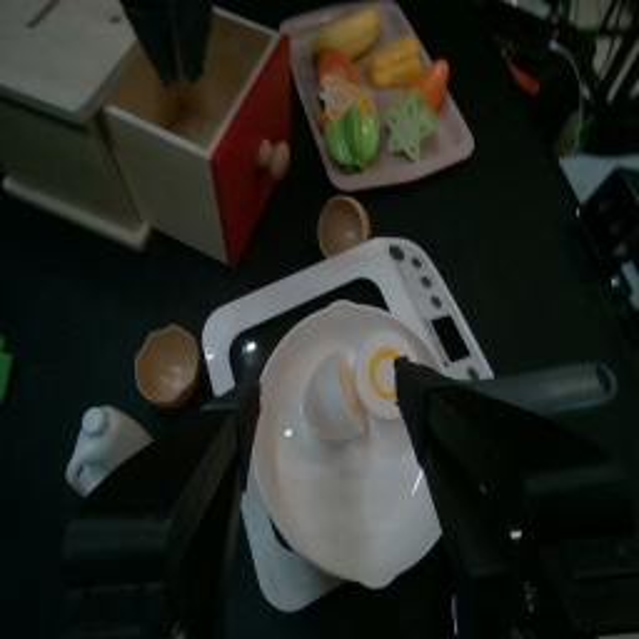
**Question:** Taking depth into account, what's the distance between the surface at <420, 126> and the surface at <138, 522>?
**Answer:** ~14.3 in.

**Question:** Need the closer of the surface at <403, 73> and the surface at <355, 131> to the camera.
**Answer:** The surface at <355, 131>.

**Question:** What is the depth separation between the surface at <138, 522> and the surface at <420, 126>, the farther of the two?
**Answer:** ~11.7 in.

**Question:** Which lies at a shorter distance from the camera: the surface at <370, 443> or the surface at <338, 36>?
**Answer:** The surface at <370, 443>.

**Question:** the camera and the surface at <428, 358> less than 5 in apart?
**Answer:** No.

